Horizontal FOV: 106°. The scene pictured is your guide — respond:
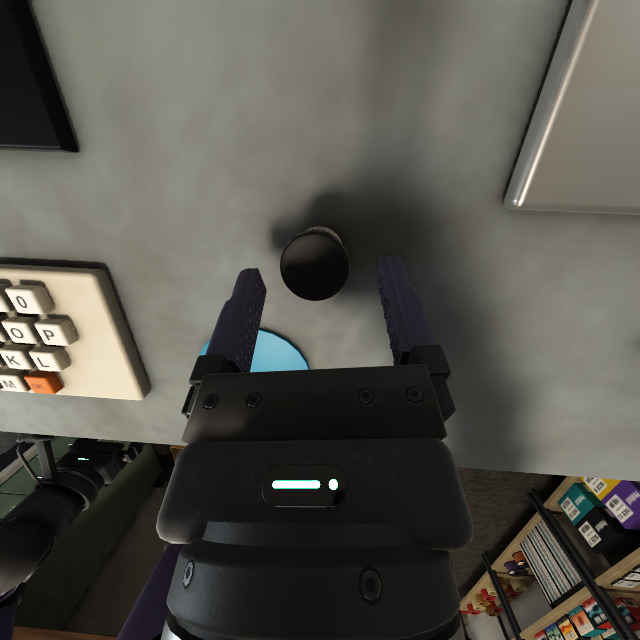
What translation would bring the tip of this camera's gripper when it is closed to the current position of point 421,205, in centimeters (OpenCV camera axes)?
(6.2, -4.5, 1.7)

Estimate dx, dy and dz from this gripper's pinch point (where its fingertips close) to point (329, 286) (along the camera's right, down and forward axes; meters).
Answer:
(0.005, 0.007, -0.006)

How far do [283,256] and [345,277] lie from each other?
0.105 feet

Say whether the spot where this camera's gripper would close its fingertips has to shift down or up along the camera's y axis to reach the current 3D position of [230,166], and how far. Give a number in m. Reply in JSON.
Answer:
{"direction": "up", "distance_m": 0.067}

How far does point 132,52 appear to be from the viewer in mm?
122

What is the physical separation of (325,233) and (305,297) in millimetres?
33

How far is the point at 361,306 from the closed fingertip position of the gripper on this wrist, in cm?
6.0

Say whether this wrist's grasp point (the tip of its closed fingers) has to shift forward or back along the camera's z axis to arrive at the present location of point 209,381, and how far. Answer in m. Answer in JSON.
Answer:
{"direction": "back", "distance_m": 0.055}

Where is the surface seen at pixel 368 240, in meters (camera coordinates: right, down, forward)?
(0.032, -0.052, 0.156)

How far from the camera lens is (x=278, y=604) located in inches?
1.37

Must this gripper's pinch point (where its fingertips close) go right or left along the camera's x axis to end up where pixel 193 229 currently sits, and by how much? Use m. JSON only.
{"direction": "left", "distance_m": 0.084}

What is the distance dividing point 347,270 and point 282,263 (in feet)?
0.106

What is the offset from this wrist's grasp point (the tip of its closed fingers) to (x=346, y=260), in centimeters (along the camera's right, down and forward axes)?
(1.3, -0.4, -1.3)

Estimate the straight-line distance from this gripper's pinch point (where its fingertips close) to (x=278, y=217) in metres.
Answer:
0.055

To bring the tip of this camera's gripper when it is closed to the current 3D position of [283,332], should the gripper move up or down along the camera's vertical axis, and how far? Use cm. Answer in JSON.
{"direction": "down", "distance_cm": 3.4}

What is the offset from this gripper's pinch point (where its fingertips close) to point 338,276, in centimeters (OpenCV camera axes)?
(1.0, 0.3, -0.9)

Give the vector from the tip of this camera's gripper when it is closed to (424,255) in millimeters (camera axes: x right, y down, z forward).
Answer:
(70, -18, 31)

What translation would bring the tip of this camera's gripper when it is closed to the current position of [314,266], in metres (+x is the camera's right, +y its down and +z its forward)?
(-0.002, -0.002, -0.011)

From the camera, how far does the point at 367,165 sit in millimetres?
138

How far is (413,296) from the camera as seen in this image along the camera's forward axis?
0.324ft
